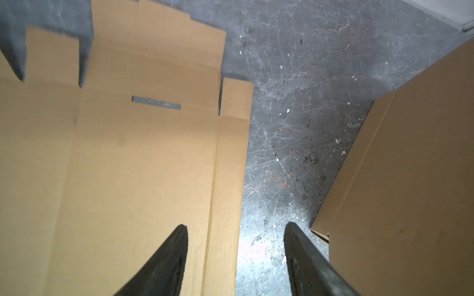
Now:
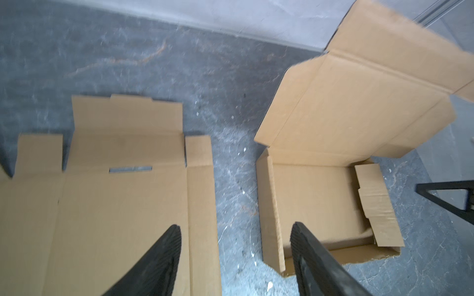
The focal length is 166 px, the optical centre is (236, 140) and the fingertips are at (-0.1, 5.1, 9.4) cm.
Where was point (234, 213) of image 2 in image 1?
[263, 179]
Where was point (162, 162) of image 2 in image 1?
[192, 104]
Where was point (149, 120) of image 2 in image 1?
[183, 45]
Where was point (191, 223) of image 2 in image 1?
[216, 179]
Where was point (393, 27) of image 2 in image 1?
out of view
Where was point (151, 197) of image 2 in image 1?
[176, 141]
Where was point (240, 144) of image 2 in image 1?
[283, 103]
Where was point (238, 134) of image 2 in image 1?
[284, 91]
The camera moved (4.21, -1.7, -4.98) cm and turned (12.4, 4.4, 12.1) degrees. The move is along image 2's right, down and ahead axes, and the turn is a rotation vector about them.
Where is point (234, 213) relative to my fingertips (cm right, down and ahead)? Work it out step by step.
Match in image 1: (263, 179)
Lens distortion: small
With the camera's turn undone = (263, 179) rotated by (-12.4, -4.4, -12.1) degrees = (264, 213)
Shift in x = 264 - 234 = 30 px
Pixels from centre = 264 - 236 = 28 px
Depth = (focal length · move right - pixels from centre · move ahead) / shift = (166 · 4.21 - 28 · (-4.98)) / 30 = (698.86 - (-139.44)) / 30 = 838.3 / 30 = 27.9 cm
Right of the camera ≈ -0.4 cm
Down from the camera ≈ 11.5 cm
From the fingertips = (right, down, depth) - fingertips = (-0.4, 11.5, 27.9) - (-0.1, 5.1, 9.4) = (-0.3, 6.4, 18.5) cm
Between the fingers? no
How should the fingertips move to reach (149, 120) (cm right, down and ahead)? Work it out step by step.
Match in image 1: (183, 45)
Lens distortion: small, but non-square pixels can throw off triangulation
Depth by eye ≈ 27.8 cm
Right of the camera ≈ -14.6 cm
Down from the camera ≈ -3.2 cm
From the fingertips = (right, down, depth) - fingertips = (-14.6, -3.2, 27.8) - (-0.1, 5.1, 9.4) = (-14.5, -8.3, 18.4) cm
Between the fingers? no
